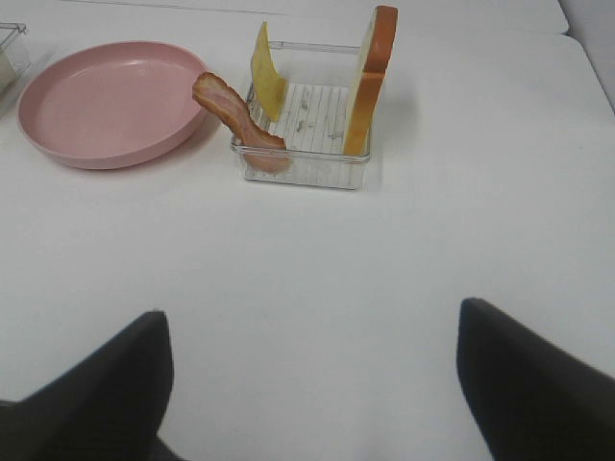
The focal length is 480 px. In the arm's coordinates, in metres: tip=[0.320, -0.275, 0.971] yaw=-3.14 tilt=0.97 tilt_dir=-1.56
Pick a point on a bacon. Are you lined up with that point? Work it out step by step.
Bacon: pixel (212, 93)
Going straight down, the gripper lands: below the picture
Offset right in the picture: about -0.083 m
Offset up in the picture: about 0.302 m
Picture right, in the arm's axes = (cos(yaw), sin(yaw)) = (cos(-3.14), sin(-3.14)) = (-1.000, -0.002)
Picture up, in the arm's axes = (-sin(yaw), cos(yaw)) = (0.002, -1.000)
Move = offset right * picture right + offset up * picture up = -0.083 * (-1.000, -0.002) + 0.302 * (0.002, -1.000) = (0.084, -0.302) m
New position = tip + move = (0.320, -0.275) + (0.084, -0.302) = (0.404, -0.577) m
Distance to move = sqrt(0.084^2 + (-0.302)^2) = 0.313 m
Lined up (within 0.02 m)? 0.313 >= 0.02, so no
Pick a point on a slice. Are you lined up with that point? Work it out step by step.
Slice: pixel (377, 47)
Going straight down, the gripper lands: below the picture
Offset right in the picture: about 0.067 m
Offset up in the picture: about 0.319 m
Picture right, in the arm's axes = (cos(yaw), sin(yaw)) = (cos(-3.14), sin(-3.14)) = (-1.000, -0.002)
Picture up, in the arm's axes = (-sin(yaw), cos(yaw)) = (0.002, -1.000)
Move = offset right * picture right + offset up * picture up = 0.067 * (-1.000, -0.002) + 0.319 * (0.002, -1.000) = (-0.066, -0.319) m
New position = tip + move = (0.320, -0.275) + (-0.066, -0.319) = (0.254, -0.594) m
Distance to move = sqrt((-0.066)^2 + (-0.319)^2) = 0.326 m
Lined up (within 0.02 m)? 0.326 >= 0.02, so no
